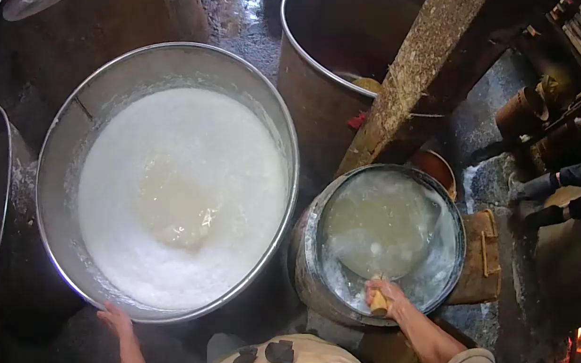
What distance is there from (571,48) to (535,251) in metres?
1.607

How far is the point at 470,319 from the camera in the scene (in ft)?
4.048

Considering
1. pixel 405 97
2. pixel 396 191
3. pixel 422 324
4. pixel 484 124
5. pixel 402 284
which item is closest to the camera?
pixel 422 324

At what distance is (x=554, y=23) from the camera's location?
4.482 ft

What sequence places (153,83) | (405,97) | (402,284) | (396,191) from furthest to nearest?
(153,83) > (396,191) > (402,284) > (405,97)

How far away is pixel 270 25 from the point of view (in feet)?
5.986

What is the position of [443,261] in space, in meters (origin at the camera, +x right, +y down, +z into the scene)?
(0.397, 0.223, 0.679)

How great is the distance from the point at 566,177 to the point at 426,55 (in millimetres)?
1272

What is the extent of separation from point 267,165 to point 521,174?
74.38 inches

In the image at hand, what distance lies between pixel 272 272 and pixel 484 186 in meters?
1.400

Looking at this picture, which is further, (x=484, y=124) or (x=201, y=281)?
(x=484, y=124)

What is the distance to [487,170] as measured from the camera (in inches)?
62.06

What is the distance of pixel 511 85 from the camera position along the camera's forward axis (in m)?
1.899

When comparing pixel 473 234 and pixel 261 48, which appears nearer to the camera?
pixel 473 234

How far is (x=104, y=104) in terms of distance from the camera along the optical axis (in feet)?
2.664

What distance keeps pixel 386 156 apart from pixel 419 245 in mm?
258

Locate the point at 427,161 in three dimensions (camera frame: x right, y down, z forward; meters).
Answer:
(0.606, -0.080, 1.194)

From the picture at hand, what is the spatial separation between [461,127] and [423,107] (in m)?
1.434

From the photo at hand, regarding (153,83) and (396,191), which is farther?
(153,83)

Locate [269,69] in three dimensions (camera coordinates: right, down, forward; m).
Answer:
(-0.142, -0.681, 1.694)

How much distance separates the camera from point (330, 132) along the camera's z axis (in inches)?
40.76

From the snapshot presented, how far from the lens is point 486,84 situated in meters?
1.810

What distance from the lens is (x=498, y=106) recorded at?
174.4 cm
